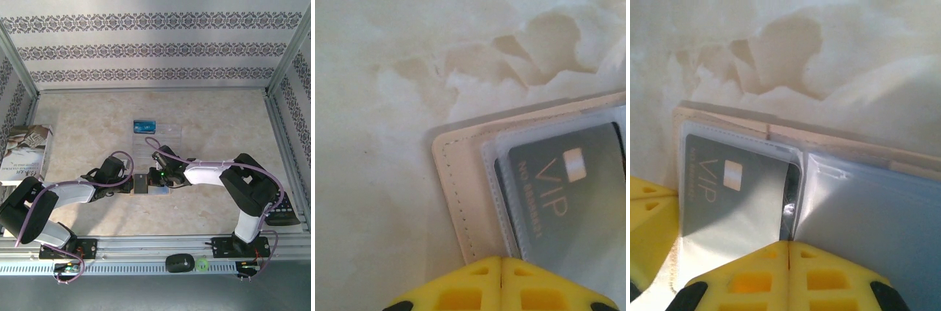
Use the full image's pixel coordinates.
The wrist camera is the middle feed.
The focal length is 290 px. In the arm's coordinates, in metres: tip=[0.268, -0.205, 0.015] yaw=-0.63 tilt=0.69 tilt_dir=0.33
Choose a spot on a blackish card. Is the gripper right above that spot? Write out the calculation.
Blackish card: at (576, 209)
Going straight down, the gripper lands at: (496, 269)
Offset right in the picture ≈ 0.030 m
Offset up in the picture ≈ 0.020 m
Picture right, in the arm's axes = (cos(yaw), sin(yaw)) = (cos(-0.63), sin(-0.63)) = (0.808, -0.589)
Picture up, in the arm's axes = (-sin(yaw), cos(yaw)) = (0.589, 0.808)
Move = offset right · picture right + offset up · picture up = 0.030 · (0.808, -0.589) + 0.020 · (0.589, 0.808) = (0.036, -0.002) m
Goal = tip + move = (0.268, -0.205) + (0.036, -0.002) = (0.304, -0.207) m
Distance to move = √(0.036² + (-0.002)²) = 0.036 m
Lined up (within 0.02 m)? 0.036 ≥ 0.02, so no
